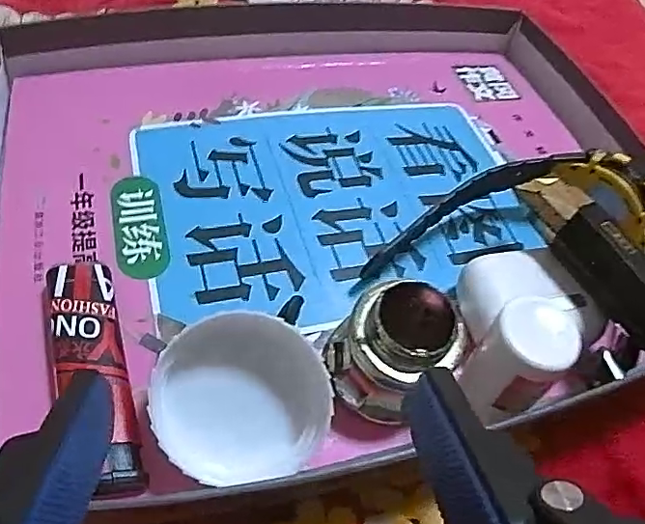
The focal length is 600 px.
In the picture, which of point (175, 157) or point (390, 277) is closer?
point (390, 277)

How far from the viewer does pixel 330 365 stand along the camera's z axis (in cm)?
19.1

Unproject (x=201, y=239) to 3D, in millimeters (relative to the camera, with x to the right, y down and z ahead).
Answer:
(-46, -8, 220)

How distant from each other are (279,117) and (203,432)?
6.34 inches

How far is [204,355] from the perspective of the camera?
16.0 cm

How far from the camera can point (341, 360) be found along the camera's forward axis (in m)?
0.188

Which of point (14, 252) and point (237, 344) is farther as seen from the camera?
point (14, 252)

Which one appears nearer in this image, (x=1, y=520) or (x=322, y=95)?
(x=1, y=520)

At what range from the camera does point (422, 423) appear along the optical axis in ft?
0.366

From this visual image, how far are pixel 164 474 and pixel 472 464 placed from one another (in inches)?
4.11

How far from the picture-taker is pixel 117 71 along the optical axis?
0.893ft

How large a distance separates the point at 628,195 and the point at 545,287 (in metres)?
0.064

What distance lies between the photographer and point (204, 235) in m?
0.221

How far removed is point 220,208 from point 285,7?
0.126 metres

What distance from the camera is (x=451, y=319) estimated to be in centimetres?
17.4

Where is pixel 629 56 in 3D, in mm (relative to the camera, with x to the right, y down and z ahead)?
(243, -155, 399)

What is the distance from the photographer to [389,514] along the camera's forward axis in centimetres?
17.9

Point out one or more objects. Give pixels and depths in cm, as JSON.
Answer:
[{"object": "white ceramic bowl", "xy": [239, 400], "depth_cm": 16.6}]
